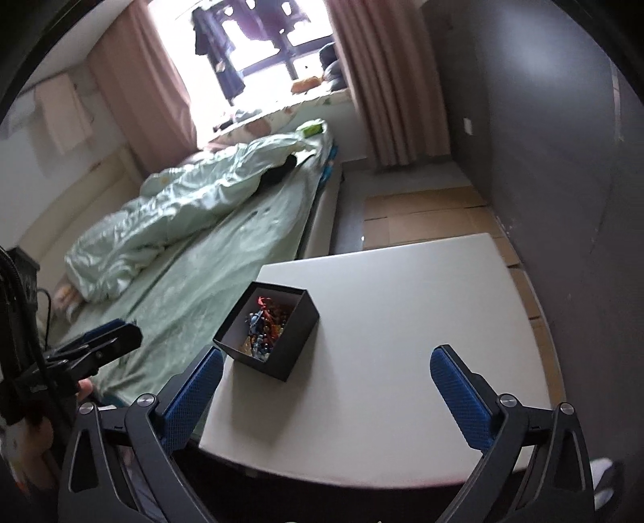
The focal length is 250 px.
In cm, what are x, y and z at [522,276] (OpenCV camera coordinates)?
(73.7, -0.3, 71.9)

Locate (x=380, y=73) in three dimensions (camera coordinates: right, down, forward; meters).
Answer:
(0.323, -1.196, 1.065)

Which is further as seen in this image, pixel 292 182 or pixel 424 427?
pixel 292 182

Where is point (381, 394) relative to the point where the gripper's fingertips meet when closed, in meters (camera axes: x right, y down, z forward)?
(0.061, 0.095, 0.123)

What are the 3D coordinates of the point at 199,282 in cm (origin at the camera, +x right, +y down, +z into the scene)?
(-29.4, 1.3, 52.8)

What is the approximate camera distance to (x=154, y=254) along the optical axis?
0.771m

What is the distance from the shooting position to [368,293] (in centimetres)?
36.1

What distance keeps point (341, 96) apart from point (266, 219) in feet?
4.200

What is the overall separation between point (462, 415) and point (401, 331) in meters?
0.234

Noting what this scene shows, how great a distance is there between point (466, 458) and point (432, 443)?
0.042m

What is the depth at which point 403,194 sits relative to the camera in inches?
52.61

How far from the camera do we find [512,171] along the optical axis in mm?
681

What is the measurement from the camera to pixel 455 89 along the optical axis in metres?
0.934

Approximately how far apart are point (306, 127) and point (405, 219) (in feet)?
2.383

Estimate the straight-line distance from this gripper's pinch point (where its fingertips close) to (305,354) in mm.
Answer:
207

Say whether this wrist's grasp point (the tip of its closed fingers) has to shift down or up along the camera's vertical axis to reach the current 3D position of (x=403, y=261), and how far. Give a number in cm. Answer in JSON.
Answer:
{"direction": "up", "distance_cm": 6.1}

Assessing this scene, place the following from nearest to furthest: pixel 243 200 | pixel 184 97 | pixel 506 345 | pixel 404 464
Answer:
pixel 404 464
pixel 506 345
pixel 243 200
pixel 184 97

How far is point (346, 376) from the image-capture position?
0.283 meters

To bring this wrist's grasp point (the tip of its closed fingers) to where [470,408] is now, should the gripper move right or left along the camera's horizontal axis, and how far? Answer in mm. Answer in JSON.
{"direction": "right", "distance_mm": 50}

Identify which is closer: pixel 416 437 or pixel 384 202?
pixel 416 437

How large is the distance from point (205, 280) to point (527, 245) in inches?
40.96

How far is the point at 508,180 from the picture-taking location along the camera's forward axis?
739mm

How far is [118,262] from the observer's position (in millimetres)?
739

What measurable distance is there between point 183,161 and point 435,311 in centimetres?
195.1

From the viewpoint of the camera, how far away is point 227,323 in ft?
1.083

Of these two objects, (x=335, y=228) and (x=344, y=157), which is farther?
(x=344, y=157)

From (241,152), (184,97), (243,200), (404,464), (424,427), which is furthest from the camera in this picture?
(184,97)
